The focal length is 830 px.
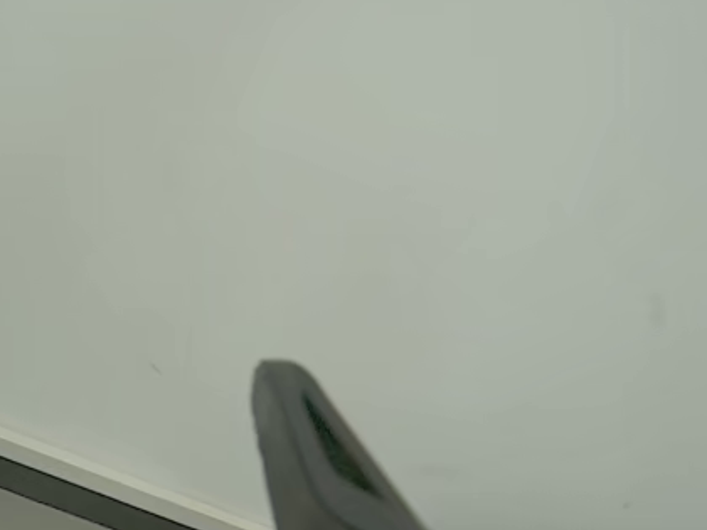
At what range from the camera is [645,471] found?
2.932 ft

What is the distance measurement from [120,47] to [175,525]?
1.558ft

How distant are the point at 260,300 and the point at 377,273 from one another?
0.10 m

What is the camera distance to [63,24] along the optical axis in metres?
0.58

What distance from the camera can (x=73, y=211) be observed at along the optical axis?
0.64m

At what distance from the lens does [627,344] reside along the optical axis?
81.4 cm

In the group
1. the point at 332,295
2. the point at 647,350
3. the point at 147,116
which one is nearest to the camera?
the point at 147,116

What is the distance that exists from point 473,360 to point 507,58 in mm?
264

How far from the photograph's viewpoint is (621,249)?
0.77 meters

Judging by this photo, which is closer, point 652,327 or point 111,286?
point 111,286

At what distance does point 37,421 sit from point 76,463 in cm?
5.9

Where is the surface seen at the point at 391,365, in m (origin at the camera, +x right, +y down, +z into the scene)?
(0.032, 0.090, 0.776)

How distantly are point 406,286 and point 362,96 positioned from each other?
0.17m

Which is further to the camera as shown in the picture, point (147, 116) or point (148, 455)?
point (148, 455)

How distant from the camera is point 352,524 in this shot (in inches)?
3.22

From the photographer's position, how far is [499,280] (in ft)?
2.48

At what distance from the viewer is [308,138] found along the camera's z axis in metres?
0.66

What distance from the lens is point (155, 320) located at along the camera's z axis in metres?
0.70

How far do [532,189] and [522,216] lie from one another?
2.3cm

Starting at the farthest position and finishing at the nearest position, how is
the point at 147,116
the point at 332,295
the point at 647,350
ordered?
the point at 647,350, the point at 332,295, the point at 147,116

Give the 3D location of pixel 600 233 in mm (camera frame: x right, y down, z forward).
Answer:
(187, -24, 755)

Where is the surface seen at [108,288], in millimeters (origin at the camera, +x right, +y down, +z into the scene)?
(-201, 18, 681)
